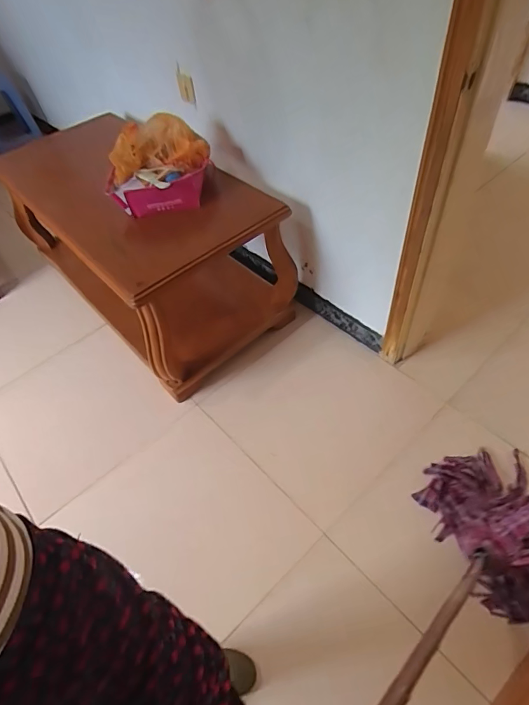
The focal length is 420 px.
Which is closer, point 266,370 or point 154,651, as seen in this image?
point 154,651

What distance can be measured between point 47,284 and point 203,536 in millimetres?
1350

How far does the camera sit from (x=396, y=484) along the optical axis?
49.40 inches

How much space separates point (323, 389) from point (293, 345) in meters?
0.225

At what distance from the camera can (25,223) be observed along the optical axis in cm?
187.1

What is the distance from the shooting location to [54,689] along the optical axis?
0.788ft

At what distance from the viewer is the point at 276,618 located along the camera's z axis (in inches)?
41.42

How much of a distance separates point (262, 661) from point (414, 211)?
1.198 m

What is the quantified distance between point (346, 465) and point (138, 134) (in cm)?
125.2

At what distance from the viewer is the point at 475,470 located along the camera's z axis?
1.235 m

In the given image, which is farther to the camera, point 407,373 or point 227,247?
point 407,373

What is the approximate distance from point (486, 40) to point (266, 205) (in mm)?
707

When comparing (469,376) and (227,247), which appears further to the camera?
(469,376)

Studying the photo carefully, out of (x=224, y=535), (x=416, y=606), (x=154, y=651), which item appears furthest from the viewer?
(x=224, y=535)

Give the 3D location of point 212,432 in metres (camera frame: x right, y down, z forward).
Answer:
(-0.175, 0.268, 1.393)

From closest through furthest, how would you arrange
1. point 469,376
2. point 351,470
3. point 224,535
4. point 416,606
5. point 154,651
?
point 154,651 → point 416,606 → point 224,535 → point 351,470 → point 469,376

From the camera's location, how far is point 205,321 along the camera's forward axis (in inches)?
61.80

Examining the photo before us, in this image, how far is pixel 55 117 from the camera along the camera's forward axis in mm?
2310

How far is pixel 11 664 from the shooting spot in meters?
0.217

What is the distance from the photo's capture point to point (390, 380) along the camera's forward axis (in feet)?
4.916

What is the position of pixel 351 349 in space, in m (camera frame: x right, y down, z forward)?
(0.331, -0.013, 1.594)

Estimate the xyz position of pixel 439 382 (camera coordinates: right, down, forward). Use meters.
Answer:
(0.611, 0.103, 1.456)

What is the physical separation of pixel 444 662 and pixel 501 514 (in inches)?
15.28
